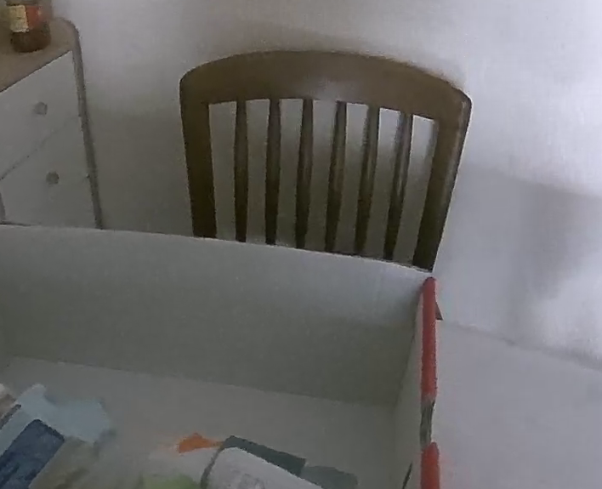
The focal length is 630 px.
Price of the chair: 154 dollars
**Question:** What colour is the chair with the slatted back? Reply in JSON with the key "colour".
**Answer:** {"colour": "brown"}

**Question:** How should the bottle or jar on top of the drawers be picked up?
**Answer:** Grip it gently but firmly around its sides and keep it upright.

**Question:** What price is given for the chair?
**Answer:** 154 dollars

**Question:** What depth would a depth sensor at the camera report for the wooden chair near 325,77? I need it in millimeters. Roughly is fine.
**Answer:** 1002

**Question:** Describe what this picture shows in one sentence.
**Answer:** An open white box with red along one edge holds several assorted items, with a slatted chair behind it and a set of drawers with a bottle or jar on top to the left.

